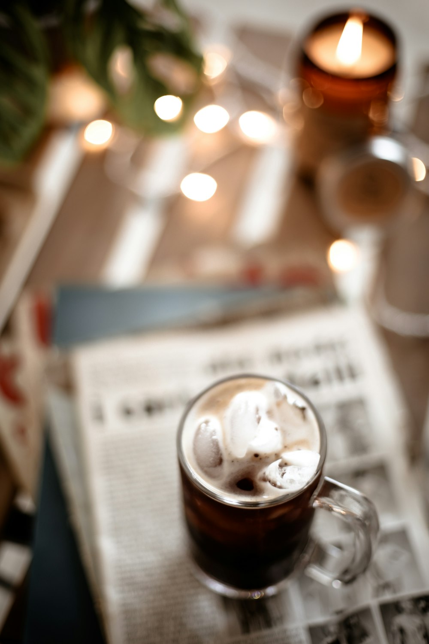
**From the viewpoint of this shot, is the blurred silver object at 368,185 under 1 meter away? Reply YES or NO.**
YES

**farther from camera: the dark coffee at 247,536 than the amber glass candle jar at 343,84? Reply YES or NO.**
NO

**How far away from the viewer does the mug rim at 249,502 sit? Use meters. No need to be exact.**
0.43 meters

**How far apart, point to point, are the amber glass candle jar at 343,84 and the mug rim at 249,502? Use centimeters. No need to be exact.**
31 centimeters

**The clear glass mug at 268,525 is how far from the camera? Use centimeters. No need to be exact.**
45 centimeters

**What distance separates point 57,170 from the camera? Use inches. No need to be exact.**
27 inches

